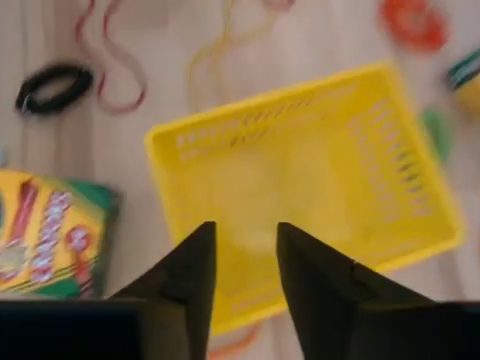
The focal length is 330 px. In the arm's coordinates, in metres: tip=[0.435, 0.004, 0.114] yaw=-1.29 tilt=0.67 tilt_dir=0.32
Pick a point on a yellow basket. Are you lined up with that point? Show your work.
Yellow basket: at (296, 190)
Spot straight below the gripper: (240, 265)
Gap right in the picture ≈ 0.041 m
Gap up in the picture ≈ 0.053 m
Picture right, in the arm's axes = (cos(yaw), sin(yaw)) = (cos(-1.29), sin(-1.29)) = (0.277, -0.961)
Picture up, in the arm's axes = (-sin(yaw), cos(yaw)) = (0.961, 0.277)
Move = gap right × picture right + gap up × picture up = 0.041 × (0.277, -0.961) + 0.053 × (0.961, 0.277) = (0.062, -0.025) m
Target = tip + move = (0.435, 0.004) + (0.062, -0.025) = (0.497, -0.021) m
Length of the move = √(0.062² + (-0.025)²) = 0.067 m
Lined up (within 0.02 m)? 0.067 ≥ 0.02, so no
